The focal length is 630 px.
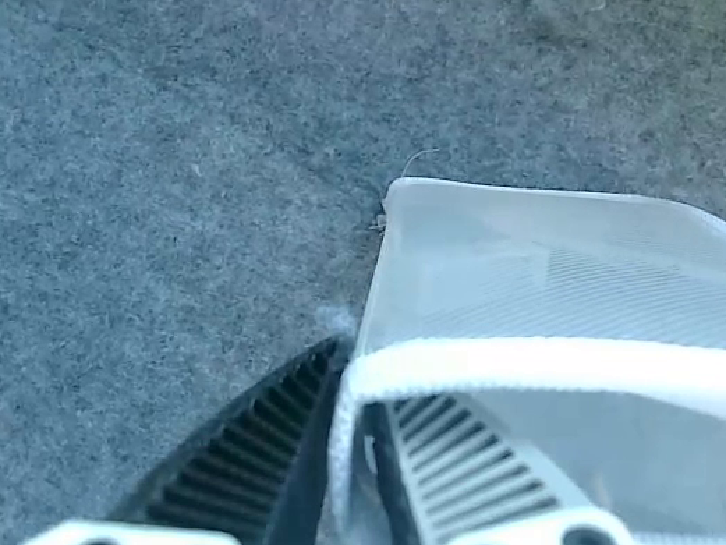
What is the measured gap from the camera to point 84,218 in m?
0.286

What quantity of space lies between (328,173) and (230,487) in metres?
0.212

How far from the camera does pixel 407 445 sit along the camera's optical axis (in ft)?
0.336

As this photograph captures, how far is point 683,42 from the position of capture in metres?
0.301

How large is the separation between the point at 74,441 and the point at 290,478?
0.710 ft

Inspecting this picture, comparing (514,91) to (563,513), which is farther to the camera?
(514,91)

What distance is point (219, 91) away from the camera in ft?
0.962

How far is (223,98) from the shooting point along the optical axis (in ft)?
0.962

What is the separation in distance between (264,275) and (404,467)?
19.7cm

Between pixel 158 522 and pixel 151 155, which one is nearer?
pixel 158 522

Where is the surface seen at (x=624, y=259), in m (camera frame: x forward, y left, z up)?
(0.285, -0.119, 0.006)

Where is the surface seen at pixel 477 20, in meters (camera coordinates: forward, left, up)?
(0.300, -0.055, 0.121)

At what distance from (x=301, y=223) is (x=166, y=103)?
3.30 inches

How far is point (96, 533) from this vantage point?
7.8cm

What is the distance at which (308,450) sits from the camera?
106 mm

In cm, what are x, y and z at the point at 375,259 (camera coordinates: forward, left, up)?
(28.6, -0.6, 0.6)

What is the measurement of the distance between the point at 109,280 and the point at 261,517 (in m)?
0.221

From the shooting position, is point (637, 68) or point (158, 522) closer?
point (158, 522)

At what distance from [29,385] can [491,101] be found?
24.3 centimetres

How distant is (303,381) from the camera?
0.120 meters

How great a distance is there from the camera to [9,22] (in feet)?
0.965
